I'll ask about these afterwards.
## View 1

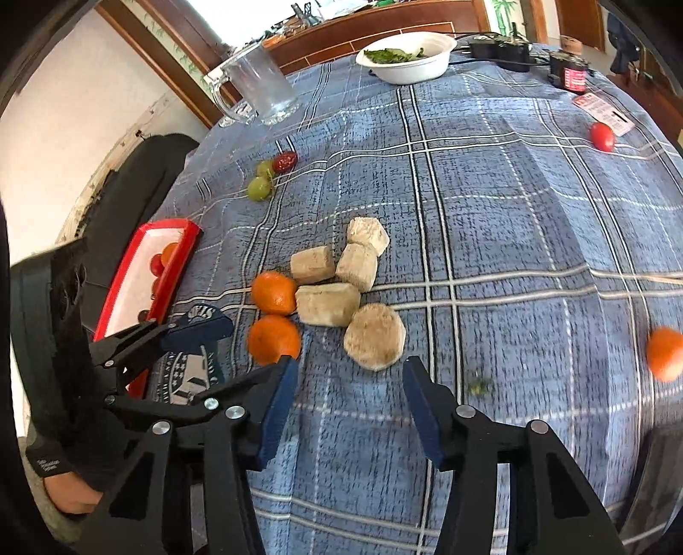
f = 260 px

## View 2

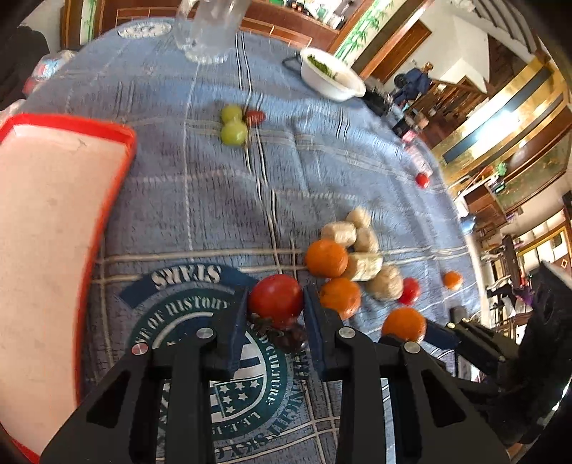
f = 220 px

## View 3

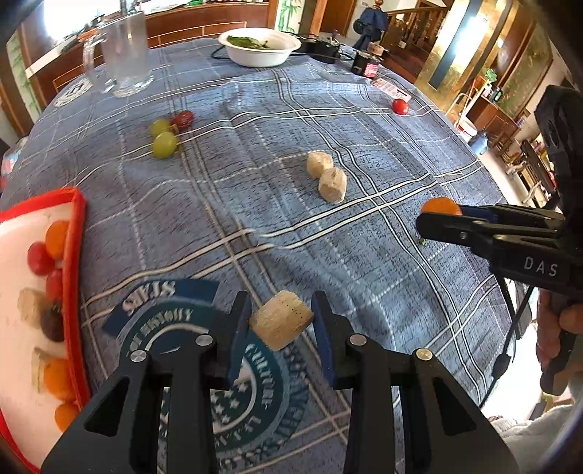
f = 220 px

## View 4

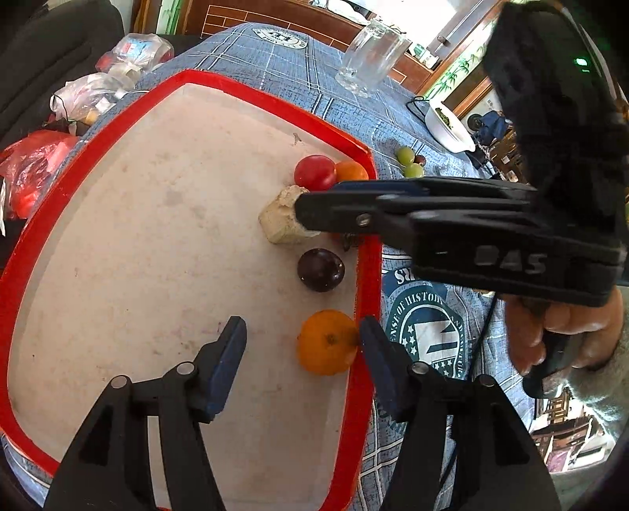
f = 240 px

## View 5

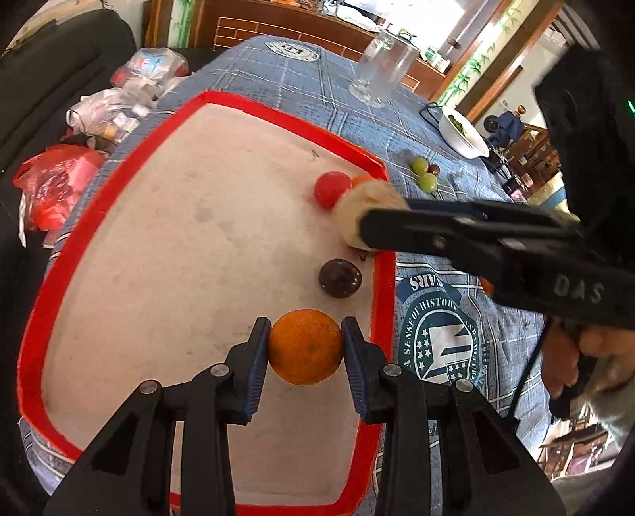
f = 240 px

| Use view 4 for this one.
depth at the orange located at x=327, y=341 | 11.2 cm |
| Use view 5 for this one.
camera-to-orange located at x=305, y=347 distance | 9.7 cm |
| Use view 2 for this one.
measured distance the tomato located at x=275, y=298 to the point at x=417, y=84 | 335.6 cm |
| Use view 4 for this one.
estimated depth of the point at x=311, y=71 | 32.4 cm |
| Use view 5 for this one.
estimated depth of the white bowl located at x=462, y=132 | 40.2 cm |
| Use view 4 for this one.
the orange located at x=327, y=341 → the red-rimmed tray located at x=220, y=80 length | 22.6 cm |
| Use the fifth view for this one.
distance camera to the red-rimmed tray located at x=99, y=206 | 11.0 cm |
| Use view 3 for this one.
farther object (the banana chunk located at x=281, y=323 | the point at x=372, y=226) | the point at x=372, y=226 |
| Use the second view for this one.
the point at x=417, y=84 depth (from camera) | 197.3 cm |
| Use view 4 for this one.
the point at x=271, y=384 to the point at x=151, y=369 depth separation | 2.4 cm |
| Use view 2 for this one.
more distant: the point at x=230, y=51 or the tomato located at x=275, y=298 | the point at x=230, y=51 |
